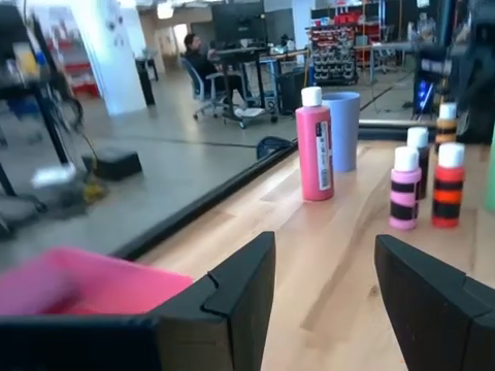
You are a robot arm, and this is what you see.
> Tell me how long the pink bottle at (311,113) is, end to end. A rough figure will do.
15 centimeters.
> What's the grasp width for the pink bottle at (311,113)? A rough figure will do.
4 centimeters.
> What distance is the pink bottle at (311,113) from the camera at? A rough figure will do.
45 centimeters.
